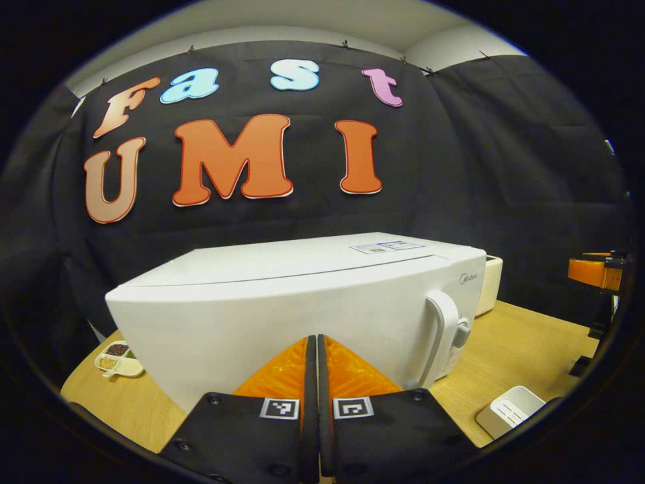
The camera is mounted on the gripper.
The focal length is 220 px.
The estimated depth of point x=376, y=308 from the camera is 18 centimetres.
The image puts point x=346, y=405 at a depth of 7 centimetres.
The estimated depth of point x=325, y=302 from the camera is 16 centimetres.
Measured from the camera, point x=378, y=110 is 69 centimetres away.
